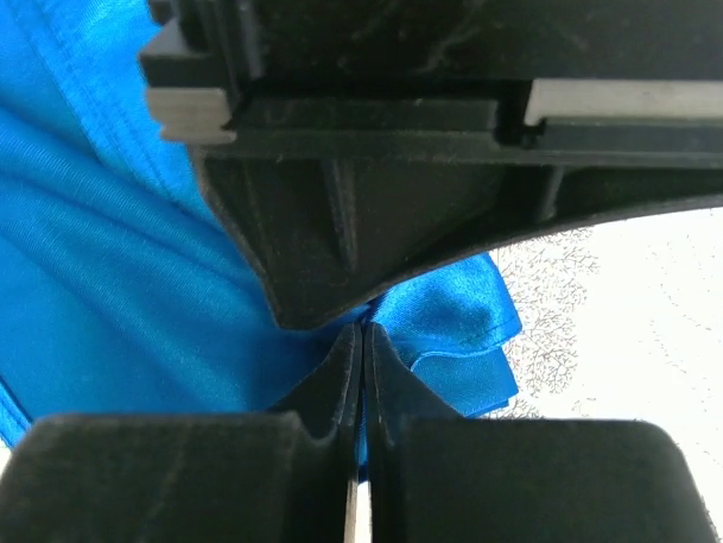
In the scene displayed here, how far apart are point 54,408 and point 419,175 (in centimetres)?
12.7

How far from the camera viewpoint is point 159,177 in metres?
0.141

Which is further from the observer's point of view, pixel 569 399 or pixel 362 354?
pixel 569 399

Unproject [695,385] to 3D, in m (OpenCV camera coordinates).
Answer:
(0.137, 0.047, 0.187)

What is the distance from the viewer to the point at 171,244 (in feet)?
0.467

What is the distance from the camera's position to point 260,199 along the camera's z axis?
0.096 m

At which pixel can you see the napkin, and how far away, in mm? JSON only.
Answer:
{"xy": [107, 282], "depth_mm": 139}

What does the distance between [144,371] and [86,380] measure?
0.64 inches

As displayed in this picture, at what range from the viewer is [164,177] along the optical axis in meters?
0.141

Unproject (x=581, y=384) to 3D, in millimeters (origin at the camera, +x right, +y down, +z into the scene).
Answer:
(84, 43, 175)

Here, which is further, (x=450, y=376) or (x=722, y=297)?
(x=722, y=297)

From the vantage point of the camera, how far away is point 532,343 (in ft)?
0.563

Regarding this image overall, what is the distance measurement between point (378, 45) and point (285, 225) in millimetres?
57

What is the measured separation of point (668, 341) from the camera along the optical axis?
7.27 inches

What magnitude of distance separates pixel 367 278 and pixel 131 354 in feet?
0.264

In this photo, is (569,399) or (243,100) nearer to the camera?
(243,100)

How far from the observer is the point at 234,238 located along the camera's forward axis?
0.096 meters

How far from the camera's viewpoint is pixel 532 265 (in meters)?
0.172
